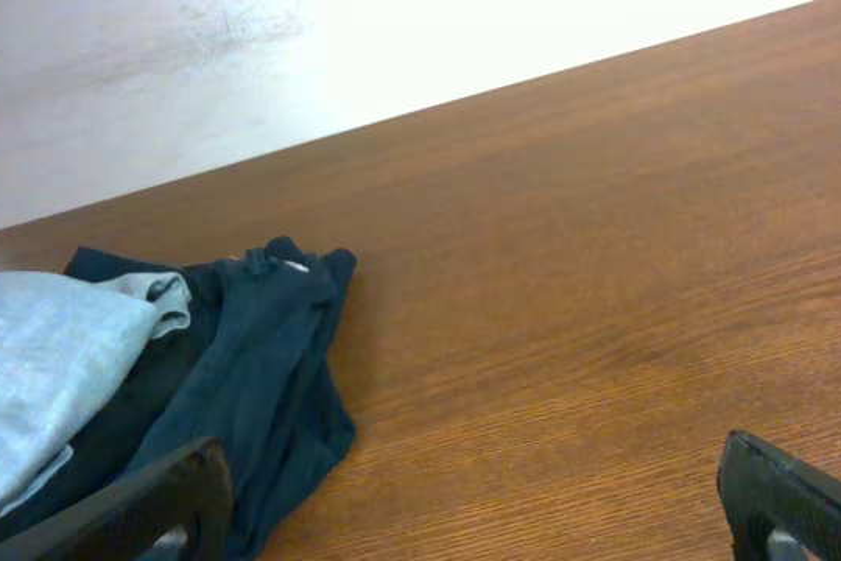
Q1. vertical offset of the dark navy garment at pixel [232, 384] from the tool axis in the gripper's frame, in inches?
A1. Down: 3 inches

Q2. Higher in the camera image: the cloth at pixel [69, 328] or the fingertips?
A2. The cloth at pixel [69, 328]

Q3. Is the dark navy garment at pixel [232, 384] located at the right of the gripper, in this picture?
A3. No

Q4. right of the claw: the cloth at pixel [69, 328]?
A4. No

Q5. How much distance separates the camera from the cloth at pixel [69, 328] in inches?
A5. 10 inches

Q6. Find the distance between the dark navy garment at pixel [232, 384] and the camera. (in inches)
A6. 9 inches

